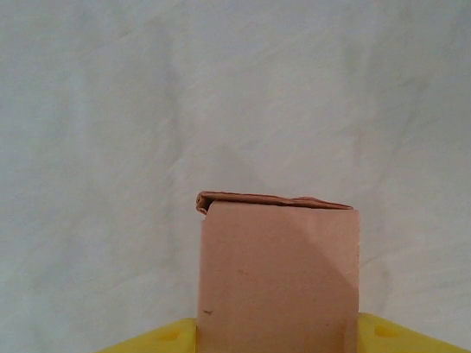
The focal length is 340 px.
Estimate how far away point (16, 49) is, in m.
0.235
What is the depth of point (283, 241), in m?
0.085
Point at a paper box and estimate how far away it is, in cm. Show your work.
Location: (279, 301)
Opposite edges: (199, 303), (358, 305)
Size in pixels = sqrt((358 - 199)^2 + (305 - 303)^2) = 159 px
True size: about 4.0 cm
Distance from the camera = focal length * true size / size in pixels = 340 * 4.0 / 159 = 8.6 cm
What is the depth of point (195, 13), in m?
0.207
